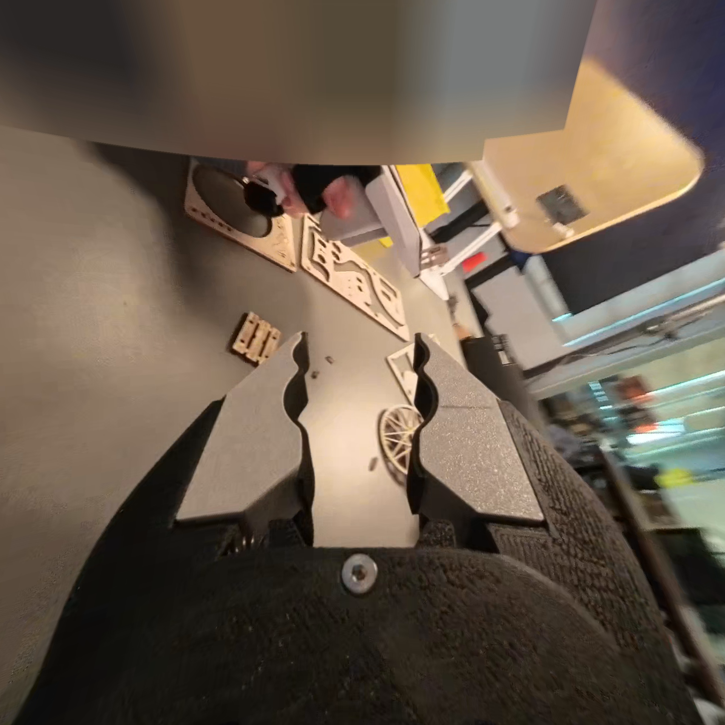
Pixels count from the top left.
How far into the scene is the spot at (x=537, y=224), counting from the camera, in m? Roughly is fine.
0.46 meters.

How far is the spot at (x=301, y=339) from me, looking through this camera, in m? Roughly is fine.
0.13 meters.

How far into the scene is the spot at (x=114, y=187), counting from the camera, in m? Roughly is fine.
0.17 meters.

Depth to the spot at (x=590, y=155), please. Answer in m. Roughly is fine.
0.46 meters.

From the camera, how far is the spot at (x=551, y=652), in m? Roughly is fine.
0.04 meters.

